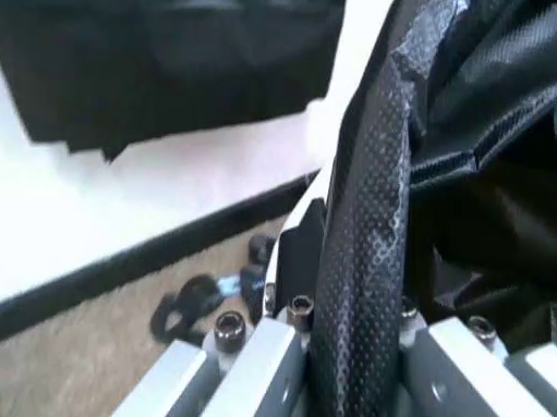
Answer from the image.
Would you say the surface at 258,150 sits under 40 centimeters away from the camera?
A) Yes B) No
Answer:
B
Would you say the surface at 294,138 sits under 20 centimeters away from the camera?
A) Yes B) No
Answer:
B
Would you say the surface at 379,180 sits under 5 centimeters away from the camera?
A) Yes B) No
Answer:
B
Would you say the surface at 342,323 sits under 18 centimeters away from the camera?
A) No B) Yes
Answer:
B
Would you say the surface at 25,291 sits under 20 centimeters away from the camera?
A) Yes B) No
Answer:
B
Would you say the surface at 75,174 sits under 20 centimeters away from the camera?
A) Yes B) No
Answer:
B
